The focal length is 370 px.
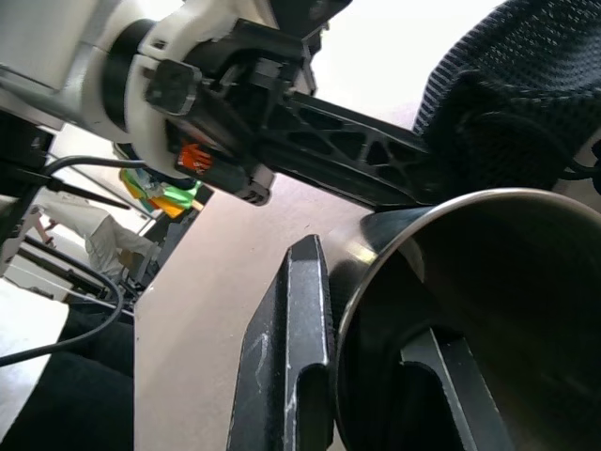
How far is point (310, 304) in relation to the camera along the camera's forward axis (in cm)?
6.3

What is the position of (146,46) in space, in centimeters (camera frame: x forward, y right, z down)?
(11.1, -4.5, -5.4)

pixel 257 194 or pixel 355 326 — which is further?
pixel 257 194

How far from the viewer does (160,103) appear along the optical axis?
10.3 centimetres

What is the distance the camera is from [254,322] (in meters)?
0.070

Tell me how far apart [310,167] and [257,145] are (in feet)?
0.065

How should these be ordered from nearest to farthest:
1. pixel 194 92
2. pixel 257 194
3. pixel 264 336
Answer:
pixel 264 336 → pixel 194 92 → pixel 257 194

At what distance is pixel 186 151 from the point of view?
0.129 meters

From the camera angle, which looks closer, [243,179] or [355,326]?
[355,326]

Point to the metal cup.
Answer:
[488, 309]

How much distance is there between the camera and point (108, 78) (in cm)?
12.5

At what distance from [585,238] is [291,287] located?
0.180 ft

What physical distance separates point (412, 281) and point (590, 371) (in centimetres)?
4.8

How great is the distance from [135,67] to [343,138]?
6.8 centimetres

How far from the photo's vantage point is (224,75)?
0.119 meters

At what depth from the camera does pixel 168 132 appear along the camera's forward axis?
128 millimetres

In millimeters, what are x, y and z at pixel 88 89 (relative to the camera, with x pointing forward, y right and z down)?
(124, -70, -46)

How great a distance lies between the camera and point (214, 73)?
0.383 ft
